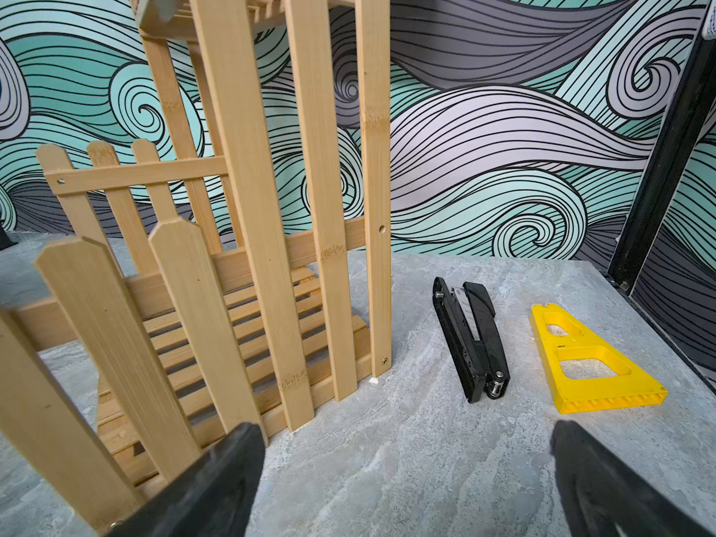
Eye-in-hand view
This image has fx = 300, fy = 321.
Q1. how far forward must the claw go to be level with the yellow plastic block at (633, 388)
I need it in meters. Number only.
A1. 0.124

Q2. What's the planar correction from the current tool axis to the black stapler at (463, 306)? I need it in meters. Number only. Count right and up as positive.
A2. 0.067, -0.102

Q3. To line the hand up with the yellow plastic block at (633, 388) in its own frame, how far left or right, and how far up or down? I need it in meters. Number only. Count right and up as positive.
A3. 0.194, -0.113

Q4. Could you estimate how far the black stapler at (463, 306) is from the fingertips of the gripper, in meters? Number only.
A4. 0.253

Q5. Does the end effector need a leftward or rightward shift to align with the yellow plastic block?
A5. right

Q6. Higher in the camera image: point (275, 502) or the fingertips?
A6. the fingertips

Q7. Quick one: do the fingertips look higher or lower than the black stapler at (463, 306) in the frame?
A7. lower

